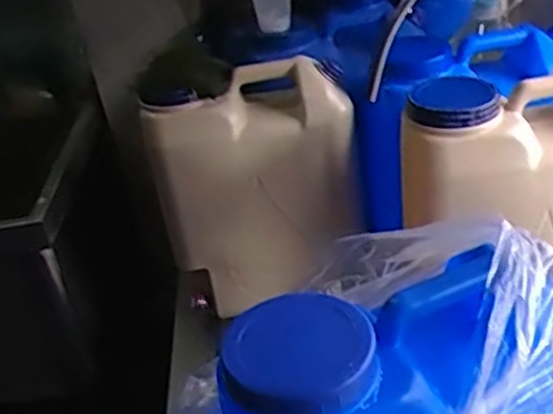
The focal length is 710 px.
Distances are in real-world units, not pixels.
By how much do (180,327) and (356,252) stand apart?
2.142ft

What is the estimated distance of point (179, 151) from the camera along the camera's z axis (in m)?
1.079

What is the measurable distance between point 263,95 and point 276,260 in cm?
28.1

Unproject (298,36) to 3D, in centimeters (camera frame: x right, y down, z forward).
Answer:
(4.0, -30.0, 126.1)

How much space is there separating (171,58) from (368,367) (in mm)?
812

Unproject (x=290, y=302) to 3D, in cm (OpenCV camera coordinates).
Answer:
(1.2, 7.9, 58.5)

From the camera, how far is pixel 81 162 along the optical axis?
4.488ft

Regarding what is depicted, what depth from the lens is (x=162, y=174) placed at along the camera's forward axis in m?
1.110

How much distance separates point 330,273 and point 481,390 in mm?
247

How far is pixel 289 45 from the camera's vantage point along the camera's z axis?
1.270 meters

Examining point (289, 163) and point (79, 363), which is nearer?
point (289, 163)

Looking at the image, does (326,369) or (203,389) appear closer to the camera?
(326,369)

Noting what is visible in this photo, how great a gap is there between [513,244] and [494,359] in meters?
0.095

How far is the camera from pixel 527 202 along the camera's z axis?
90.7 centimetres

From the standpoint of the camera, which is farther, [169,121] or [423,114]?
[169,121]

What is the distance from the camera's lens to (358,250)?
712 mm

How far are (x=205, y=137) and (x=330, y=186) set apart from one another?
221 mm

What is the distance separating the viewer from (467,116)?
2.884 feet

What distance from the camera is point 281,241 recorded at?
1.196 meters

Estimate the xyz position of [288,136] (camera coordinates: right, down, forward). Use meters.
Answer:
(0.019, -0.107, 1.095)

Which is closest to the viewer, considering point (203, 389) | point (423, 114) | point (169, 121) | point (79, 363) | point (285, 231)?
point (203, 389)

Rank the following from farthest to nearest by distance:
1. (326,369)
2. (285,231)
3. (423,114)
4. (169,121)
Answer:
(285,231), (169,121), (423,114), (326,369)

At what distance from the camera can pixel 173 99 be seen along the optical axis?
1087mm
